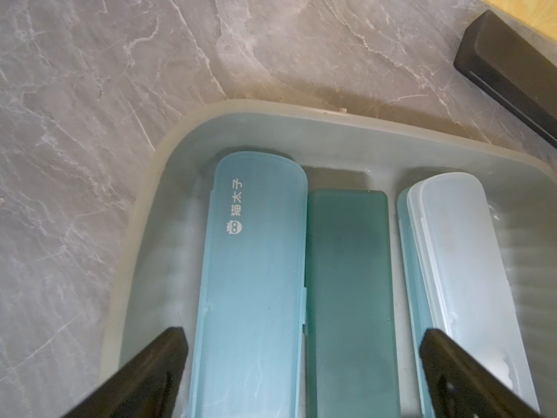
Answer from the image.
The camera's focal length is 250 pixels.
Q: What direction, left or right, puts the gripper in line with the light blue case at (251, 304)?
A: left
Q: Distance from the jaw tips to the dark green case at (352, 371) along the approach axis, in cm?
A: roughly 5.1cm
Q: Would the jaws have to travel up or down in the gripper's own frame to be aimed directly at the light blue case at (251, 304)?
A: down
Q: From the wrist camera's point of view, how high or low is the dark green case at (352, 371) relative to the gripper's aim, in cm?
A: 10.2cm down
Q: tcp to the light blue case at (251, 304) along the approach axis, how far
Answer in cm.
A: roughly 6.5cm
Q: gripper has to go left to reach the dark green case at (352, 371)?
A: no
